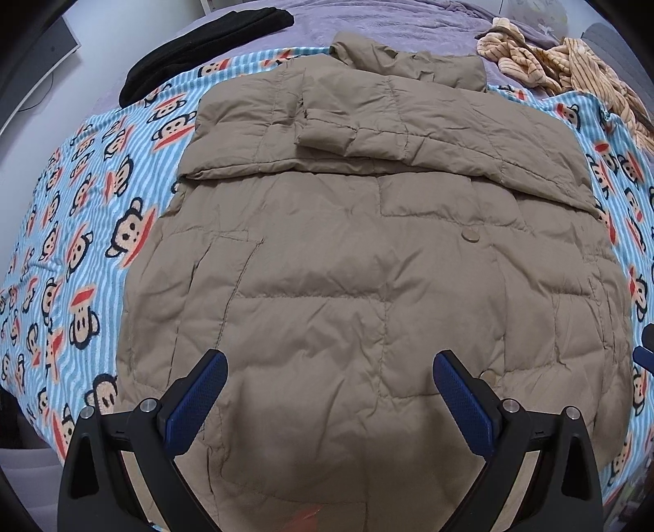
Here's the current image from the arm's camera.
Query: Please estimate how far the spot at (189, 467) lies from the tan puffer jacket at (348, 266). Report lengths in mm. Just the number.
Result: 180
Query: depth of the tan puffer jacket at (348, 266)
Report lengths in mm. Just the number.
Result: 149
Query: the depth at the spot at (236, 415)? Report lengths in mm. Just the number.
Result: 131
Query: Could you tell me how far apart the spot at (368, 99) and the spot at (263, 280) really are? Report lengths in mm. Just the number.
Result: 205
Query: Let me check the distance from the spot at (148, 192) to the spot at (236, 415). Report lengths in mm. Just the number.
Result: 264
